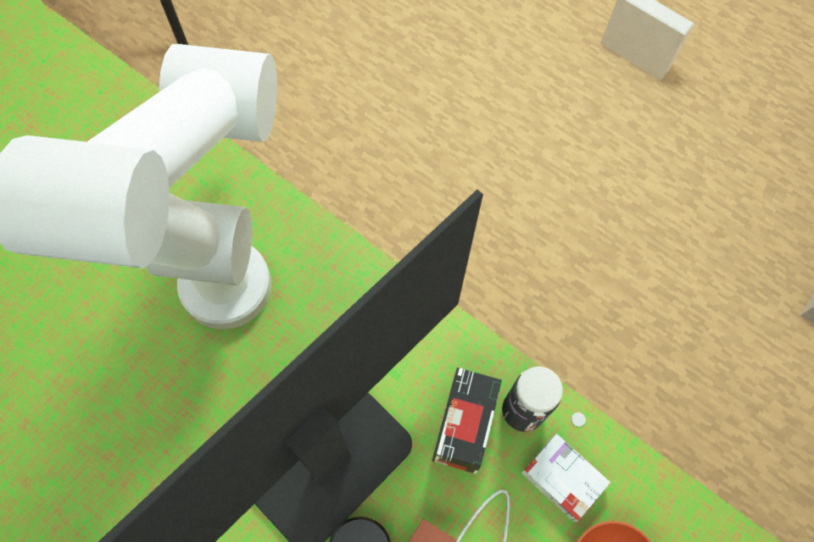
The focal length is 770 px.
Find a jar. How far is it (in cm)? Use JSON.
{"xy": [532, 399], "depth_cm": 99.1}
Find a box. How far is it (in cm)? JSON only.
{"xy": [565, 478], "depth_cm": 106.6}
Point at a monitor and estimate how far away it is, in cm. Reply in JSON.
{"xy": [306, 420], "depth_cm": 84.5}
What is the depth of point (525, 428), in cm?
109.2
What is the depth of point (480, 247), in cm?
201.5
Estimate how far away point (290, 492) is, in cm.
107.4
